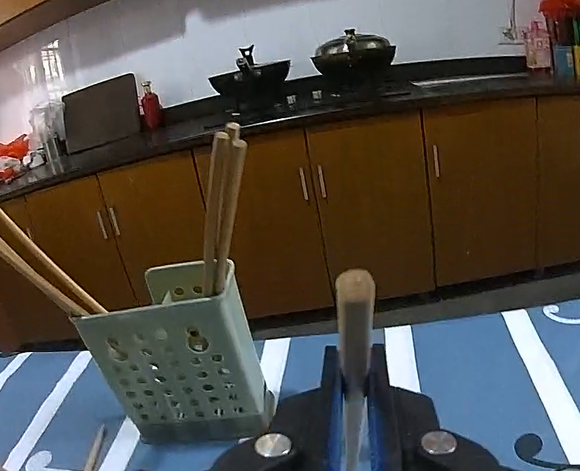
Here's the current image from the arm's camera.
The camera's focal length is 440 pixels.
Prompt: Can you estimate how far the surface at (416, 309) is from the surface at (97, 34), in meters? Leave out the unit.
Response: 1.94

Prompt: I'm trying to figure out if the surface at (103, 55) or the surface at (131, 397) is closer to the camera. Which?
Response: surface at (131, 397)

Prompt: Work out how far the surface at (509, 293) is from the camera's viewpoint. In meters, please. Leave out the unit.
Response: 1.52

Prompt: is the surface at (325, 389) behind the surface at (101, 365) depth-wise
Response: no

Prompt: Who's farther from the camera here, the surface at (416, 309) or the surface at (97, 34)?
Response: surface at (97, 34)

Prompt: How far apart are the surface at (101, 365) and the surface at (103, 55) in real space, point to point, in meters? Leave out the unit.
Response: 2.00

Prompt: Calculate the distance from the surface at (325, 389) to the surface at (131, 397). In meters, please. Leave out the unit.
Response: 0.31

